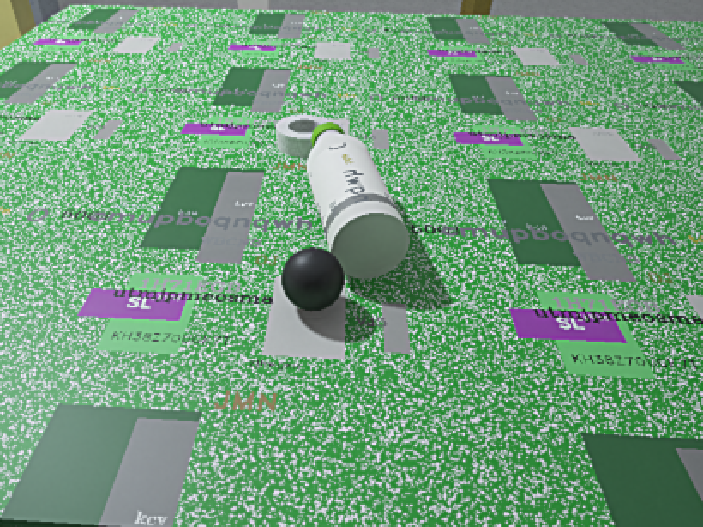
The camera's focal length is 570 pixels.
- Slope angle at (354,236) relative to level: 90 degrees
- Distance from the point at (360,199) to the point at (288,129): 20 centimetres
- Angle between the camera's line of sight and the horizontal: 36 degrees
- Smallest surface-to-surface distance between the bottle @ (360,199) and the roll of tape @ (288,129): 2 centimetres
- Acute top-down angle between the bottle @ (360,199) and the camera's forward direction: 14 degrees
